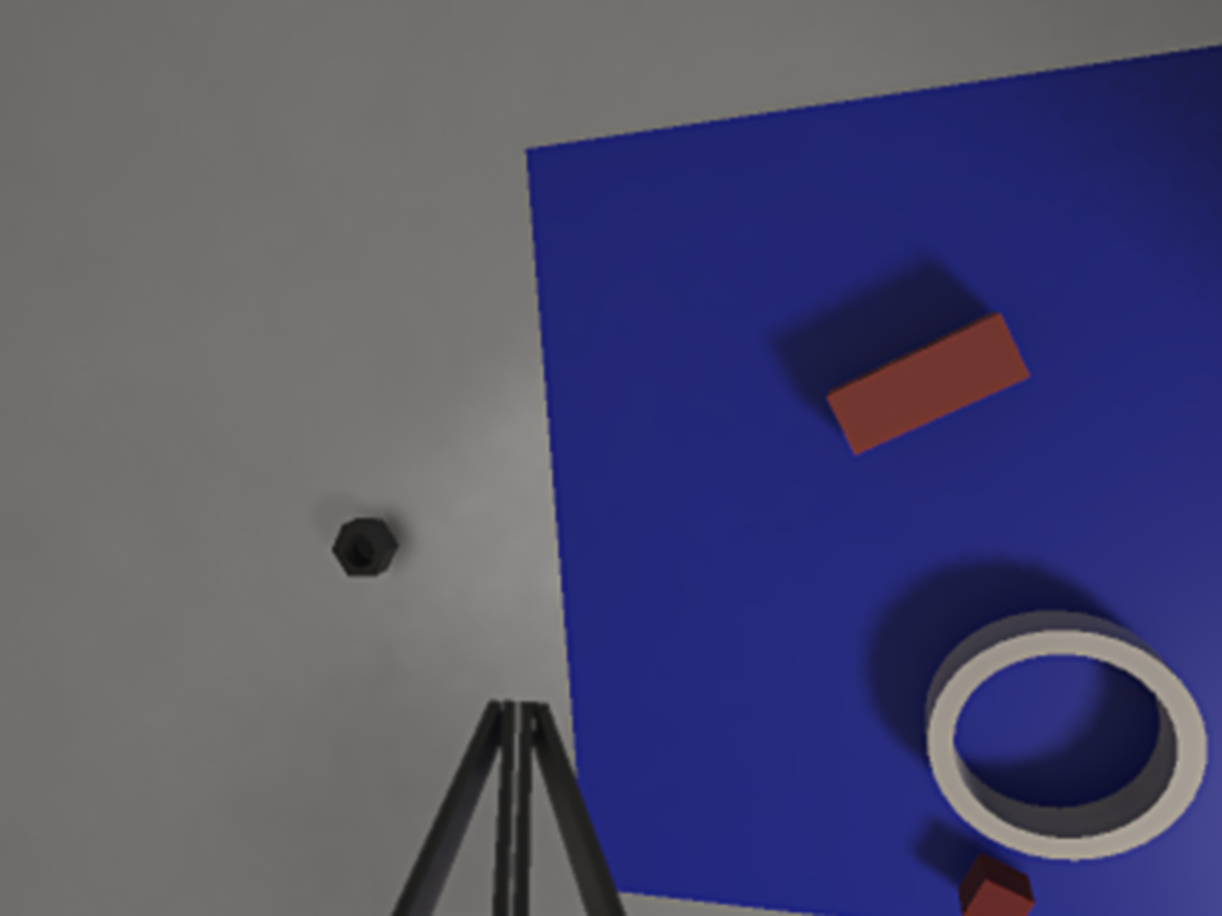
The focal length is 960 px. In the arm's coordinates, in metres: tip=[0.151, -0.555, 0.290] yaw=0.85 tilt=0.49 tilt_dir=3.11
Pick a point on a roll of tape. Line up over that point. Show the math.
Roll of tape: pixel (1083, 822)
Where the gripper would land: (769, 414)
Error right in the image ≈ 0.138 m
Error up in the image ≈ -0.149 m
Image right, in the arm's axes = (cos(yaw), sin(yaw)) = (cos(0.85), sin(0.85)) = (0.660, 0.751)
Image up, in the arm's axes = (-sin(yaw), cos(yaw)) = (-0.751, 0.660)
Move = error right × image right + error up × image up = 0.138 × (0.660, 0.751) + (-0.149) × (-0.751, 0.660) = (0.203, 0.005) m
Goal = tip + move = (0.151, -0.555) + (0.203, 0.005) = (0.354, -0.550) m
Distance to move = √(0.203² + 0.005²) = 0.203 m
Lined up to begin with (within 0.02 m)? 0.203 ≥ 0.02, so no
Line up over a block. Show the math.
Block: pixel (928, 382)
Where the gripper would land: (769, 414)
Error right in the image ≈ 0.057 m
Error up in the image ≈ 0.020 m
Image right, in the arm's axes = (cos(yaw), sin(yaw)) = (cos(0.85), sin(0.85)) = (0.660, 0.751)
Image up, in the arm's axes = (-sin(yaw), cos(yaw)) = (-0.751, 0.660)
Move = error right × image right + error up × image up = 0.057 × (0.660, 0.751) + 0.020 × (-0.751, 0.660) = (0.023, 0.056) m
Goal = tip + move = (0.151, -0.555) + (0.023, 0.056) = (0.174, -0.499) m
Distance to move = √(0.023² + 0.056²) = 0.061 m
Lined up to begin with (within 0.02 m)? 0.061 ≥ 0.02, so no
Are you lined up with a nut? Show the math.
Nut: pixel (350, 548)
Where the gripper would land: (769, 414)
Error right in the image ≈ -0.192 m
Error up in the image ≈ -0.080 m
Image right, in the arm's axes = (cos(yaw), sin(yaw)) = (cos(0.85), sin(0.85)) = (0.660, 0.751)
Image up, in the arm's axes = (-sin(yaw), cos(yaw)) = (-0.751, 0.660)
Move = error right × image right + error up × image up = -0.192 × (0.660, 0.751) + (-0.080) × (-0.751, 0.660) = (-0.067, -0.197) m
Goal = tip + move = (0.151, -0.555) + (-0.067, -0.197) = (0.084, -0.752) m
Distance to move = √((-0.067)² + (-0.197)²) = 0.208 m
Lined up (within 0.02 m)? 0.208 ≥ 0.02, so no
